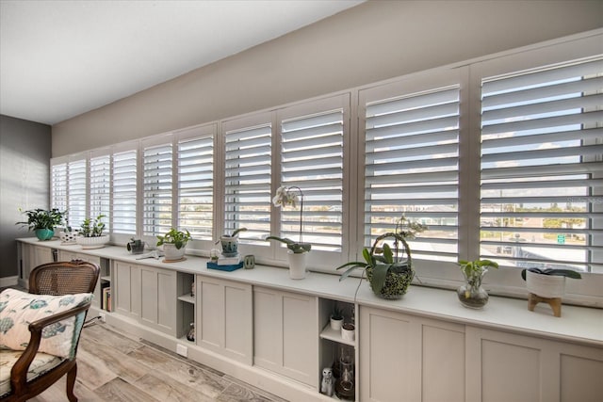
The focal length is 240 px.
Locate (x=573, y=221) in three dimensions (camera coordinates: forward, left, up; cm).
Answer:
(123, -142, -11)

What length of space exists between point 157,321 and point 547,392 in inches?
108

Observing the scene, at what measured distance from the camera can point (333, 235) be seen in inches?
70.8

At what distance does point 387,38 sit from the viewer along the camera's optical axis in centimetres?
171

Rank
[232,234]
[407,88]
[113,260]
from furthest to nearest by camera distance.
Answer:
1. [113,260]
2. [232,234]
3. [407,88]

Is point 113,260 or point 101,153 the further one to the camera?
point 101,153

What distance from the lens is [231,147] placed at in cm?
231

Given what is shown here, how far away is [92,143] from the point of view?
3.75 metres

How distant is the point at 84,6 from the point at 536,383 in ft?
11.8

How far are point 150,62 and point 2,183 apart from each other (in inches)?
146

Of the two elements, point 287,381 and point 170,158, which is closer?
point 287,381

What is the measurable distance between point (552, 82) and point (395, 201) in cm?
102

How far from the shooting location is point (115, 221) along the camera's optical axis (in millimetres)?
3305

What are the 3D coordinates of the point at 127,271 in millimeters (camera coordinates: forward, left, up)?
(2494, 1844, -750)

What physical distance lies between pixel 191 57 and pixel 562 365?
3446 millimetres

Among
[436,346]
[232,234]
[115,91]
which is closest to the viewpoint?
[436,346]

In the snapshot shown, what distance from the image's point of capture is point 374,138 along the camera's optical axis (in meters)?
1.69

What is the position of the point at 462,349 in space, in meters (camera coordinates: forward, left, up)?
(1.15, -0.79, -0.73)

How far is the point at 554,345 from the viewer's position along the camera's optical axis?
3.26 ft

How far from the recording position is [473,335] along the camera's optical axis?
1113 mm

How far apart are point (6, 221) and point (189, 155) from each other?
3.92 metres

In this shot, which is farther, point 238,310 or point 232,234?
point 232,234

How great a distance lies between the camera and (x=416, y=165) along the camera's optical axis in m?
1.54
